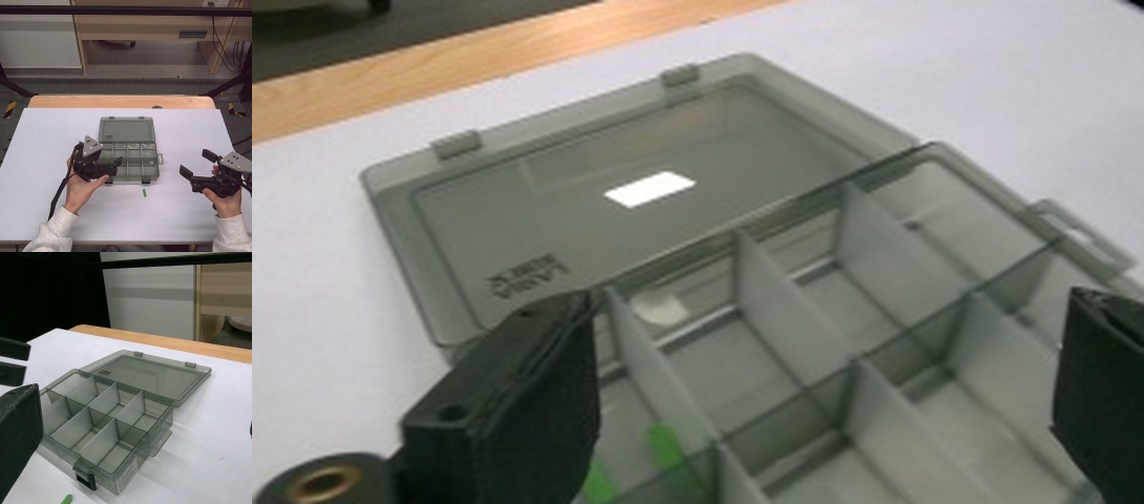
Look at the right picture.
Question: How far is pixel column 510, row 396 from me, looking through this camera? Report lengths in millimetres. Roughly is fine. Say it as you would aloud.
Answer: seventy millimetres

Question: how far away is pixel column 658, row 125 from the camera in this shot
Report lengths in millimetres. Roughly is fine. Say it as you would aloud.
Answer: three hundred twenty-seven millimetres

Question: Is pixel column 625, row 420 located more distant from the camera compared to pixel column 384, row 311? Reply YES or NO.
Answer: NO

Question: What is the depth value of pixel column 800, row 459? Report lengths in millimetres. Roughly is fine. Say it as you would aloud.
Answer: two hundred four millimetres

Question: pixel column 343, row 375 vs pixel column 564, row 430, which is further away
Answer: pixel column 343, row 375

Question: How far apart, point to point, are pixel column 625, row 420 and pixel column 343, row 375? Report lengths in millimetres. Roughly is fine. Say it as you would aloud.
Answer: ninety-nine millimetres

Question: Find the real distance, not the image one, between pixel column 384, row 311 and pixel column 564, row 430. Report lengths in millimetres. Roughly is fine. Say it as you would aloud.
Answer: one hundred ninety-six millimetres

